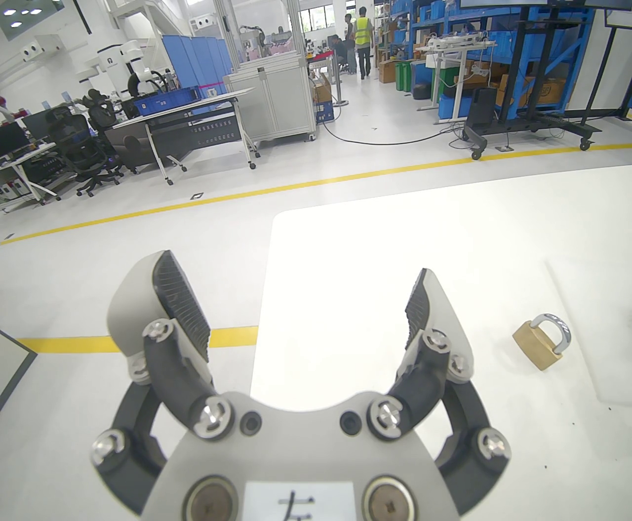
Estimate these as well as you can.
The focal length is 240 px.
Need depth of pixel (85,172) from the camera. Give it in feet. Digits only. 10.2
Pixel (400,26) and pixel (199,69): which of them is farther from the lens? pixel (199,69)
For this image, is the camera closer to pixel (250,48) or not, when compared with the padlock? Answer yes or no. No.
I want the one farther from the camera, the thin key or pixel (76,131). Not in the image.
